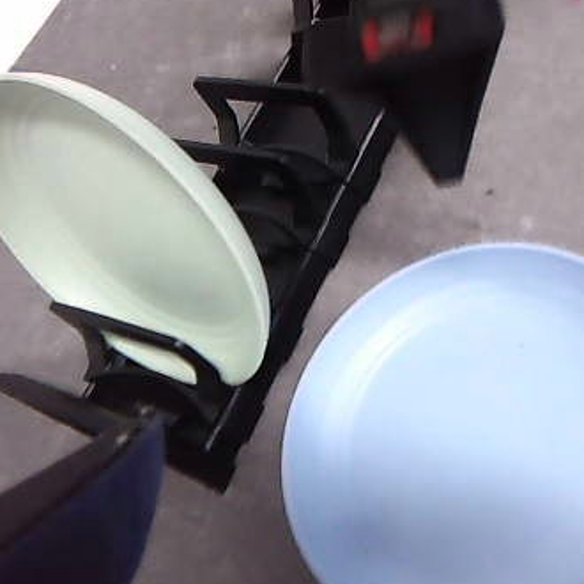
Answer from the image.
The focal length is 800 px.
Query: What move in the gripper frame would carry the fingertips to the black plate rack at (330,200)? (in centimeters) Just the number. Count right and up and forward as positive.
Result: -4.0, -5.7, 35.2
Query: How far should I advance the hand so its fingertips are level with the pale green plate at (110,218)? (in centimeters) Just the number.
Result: 30.6
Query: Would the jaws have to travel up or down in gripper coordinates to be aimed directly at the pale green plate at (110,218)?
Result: down
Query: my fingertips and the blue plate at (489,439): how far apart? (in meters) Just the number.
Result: 0.267
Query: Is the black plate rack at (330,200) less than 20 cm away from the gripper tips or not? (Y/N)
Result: N.
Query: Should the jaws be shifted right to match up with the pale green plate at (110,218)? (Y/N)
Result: N.
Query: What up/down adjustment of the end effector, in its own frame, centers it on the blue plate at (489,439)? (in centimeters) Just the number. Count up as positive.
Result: -14.1
